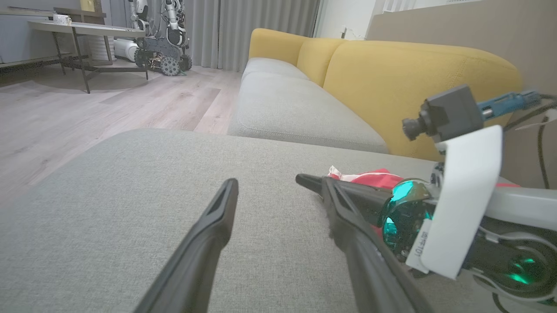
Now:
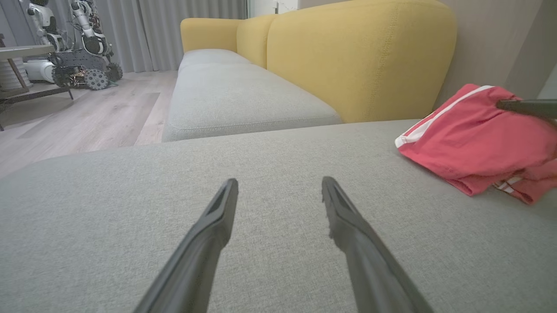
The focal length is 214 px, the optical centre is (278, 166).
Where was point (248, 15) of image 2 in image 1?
[314, 34]
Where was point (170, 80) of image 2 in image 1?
[231, 80]
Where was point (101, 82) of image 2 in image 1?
[173, 70]
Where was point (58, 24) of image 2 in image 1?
[149, 13]
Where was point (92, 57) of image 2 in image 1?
[171, 47]
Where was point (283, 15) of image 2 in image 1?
[349, 43]
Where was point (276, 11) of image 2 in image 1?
[343, 36]
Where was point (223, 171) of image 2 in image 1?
[290, 170]
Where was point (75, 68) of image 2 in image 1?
[154, 53]
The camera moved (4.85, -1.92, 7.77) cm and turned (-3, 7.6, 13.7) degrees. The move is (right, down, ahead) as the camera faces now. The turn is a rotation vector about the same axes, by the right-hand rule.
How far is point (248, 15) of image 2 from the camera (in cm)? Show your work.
Match in image 1: (314, 34)
Lens distortion: small
Without the rotation = (314, 34) rotated by (3, -7.6, -13.7) degrees = (252, 17)
Shift in x = 252 - 248 = 4 px, too small to triangulate
Estimated depth ≈ 298.4 cm
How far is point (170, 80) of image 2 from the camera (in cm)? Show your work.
Match in image 1: (231, 80)
Lens distortion: small
Without the rotation = (231, 80) rotated by (3, -7.6, -13.7) degrees = (177, 81)
Shift in x = 177 - 170 = 7 px, too small to triangulate
Estimated depth ≈ 261.8 cm
